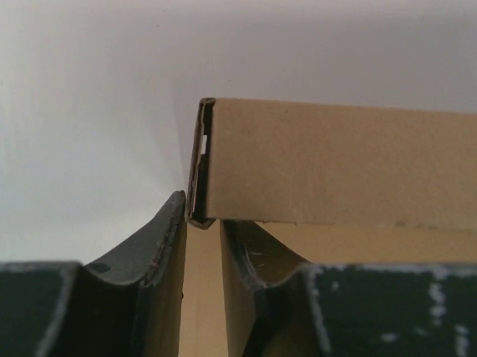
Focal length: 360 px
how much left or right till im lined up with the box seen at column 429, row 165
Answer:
right 5.9 centimeters
